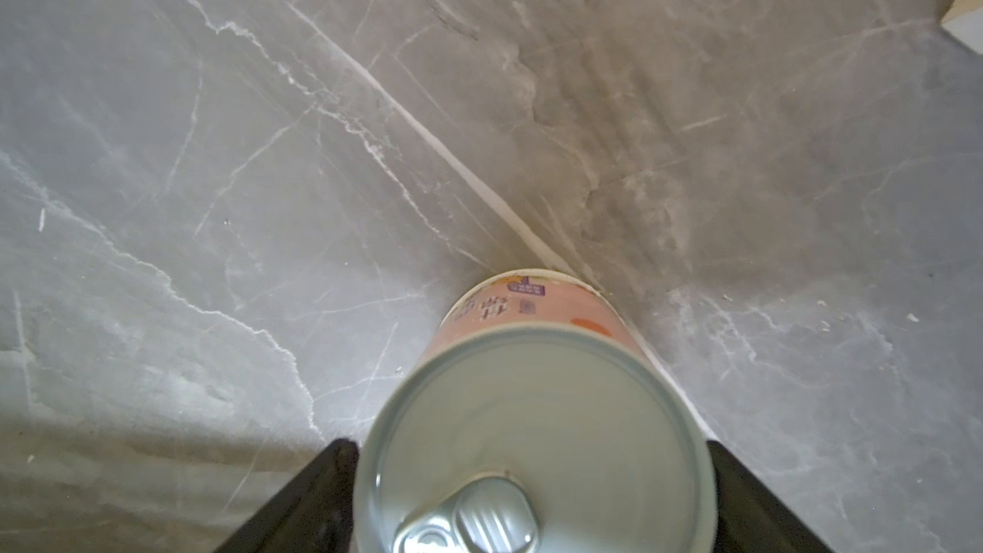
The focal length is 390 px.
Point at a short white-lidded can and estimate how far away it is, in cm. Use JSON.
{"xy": [535, 469], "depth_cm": 8.4}
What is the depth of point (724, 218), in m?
0.141
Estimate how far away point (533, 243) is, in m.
0.142
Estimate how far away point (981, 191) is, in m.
0.140
